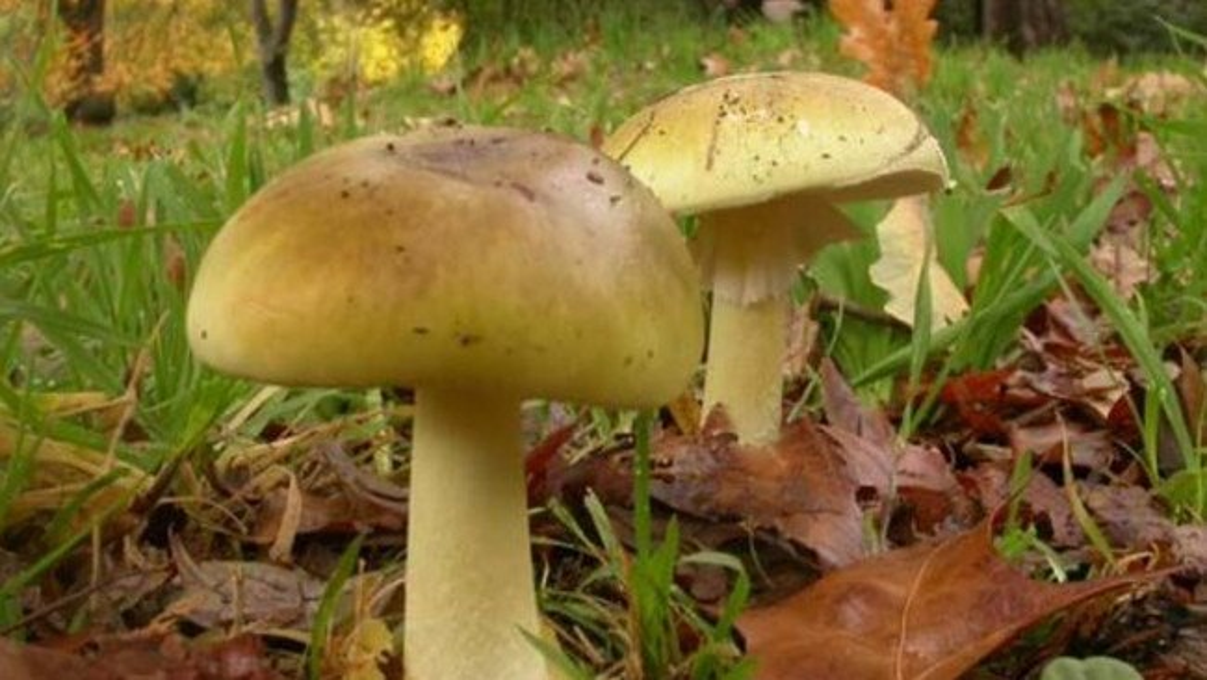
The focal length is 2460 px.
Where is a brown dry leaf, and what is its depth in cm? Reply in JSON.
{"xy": [767, 487], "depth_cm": 59.3}
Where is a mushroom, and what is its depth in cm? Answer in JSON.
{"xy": [771, 203], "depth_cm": 66.1}
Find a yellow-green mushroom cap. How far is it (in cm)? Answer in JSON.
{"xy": [455, 274], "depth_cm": 46.6}
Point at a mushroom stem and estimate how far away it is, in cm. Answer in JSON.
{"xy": [758, 301], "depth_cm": 67.2}
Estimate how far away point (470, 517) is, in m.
0.52
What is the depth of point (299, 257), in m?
0.47
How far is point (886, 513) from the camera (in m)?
0.60
